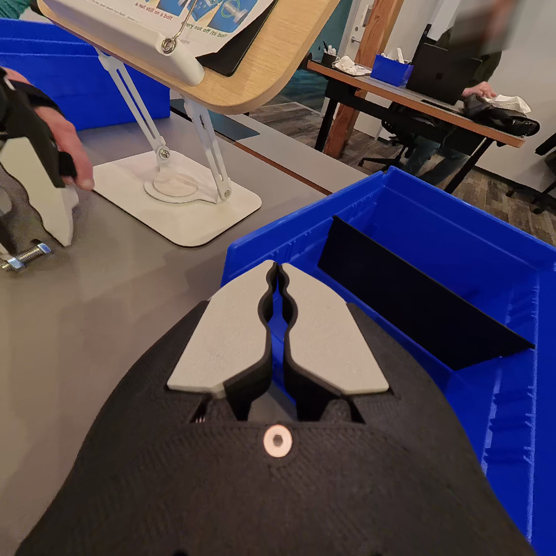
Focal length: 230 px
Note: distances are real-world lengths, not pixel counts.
Straight-line distance, the spot at 243,211 to the spot at 519,282: 14 inches.
The estimated depth of the spot at 519,282 from the camera is 11 inches.
From where the picture was taken, the spot at 398,45 is about 112 inches away.
The direct distance between the spot at 398,45 and the spot at 283,126 works out to 65 inches.
